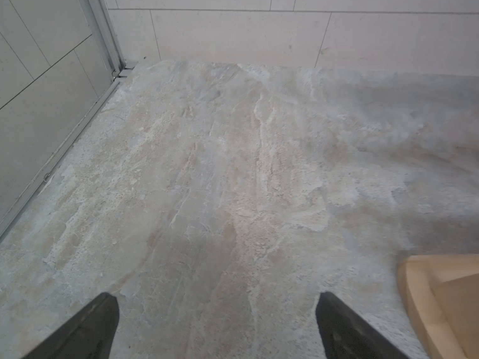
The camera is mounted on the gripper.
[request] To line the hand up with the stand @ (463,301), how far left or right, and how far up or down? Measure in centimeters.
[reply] 15.7 centimetres to the right, 3.8 centimetres down
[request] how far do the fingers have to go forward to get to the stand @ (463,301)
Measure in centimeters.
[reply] 2.5 centimetres
